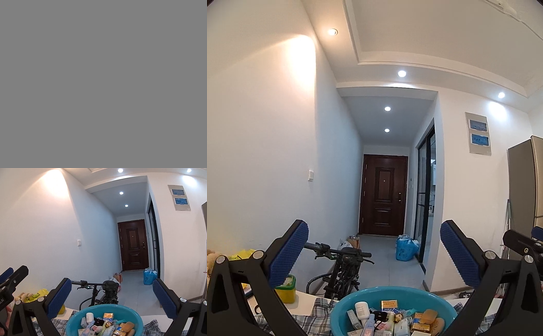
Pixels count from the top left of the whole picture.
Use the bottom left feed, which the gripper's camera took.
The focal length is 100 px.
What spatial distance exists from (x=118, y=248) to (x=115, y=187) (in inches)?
98.78

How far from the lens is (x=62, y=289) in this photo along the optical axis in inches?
3.54

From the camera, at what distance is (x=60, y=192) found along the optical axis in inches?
41.21

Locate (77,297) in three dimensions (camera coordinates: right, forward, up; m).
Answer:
(-0.386, 1.279, -0.661)

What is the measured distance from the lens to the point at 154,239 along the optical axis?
2.584m

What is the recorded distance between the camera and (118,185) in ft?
5.294

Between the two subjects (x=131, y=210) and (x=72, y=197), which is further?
(x=131, y=210)

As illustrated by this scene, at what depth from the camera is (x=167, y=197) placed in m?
1.109

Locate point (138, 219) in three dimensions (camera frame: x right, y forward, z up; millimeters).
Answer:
(1487, 3779, 1389)

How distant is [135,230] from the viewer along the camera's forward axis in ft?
12.733

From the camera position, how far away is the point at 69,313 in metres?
0.551

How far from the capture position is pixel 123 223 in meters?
4.046

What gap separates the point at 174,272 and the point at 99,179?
2.103m

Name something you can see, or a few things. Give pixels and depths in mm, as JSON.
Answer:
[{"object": "white desk", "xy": [151, 317], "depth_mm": 415}, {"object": "yellow-and-white carton", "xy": [108, 316], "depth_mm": 442}, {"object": "white bottle", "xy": [90, 317], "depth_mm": 412}, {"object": "plaid cloth", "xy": [152, 328], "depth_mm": 305}, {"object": "tan soap-like bar", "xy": [127, 326], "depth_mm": 328}]

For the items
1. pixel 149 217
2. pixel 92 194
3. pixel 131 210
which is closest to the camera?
pixel 92 194

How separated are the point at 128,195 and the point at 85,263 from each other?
2001 mm

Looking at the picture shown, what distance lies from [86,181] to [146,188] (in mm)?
1297

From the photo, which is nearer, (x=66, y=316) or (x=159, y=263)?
(x=66, y=316)
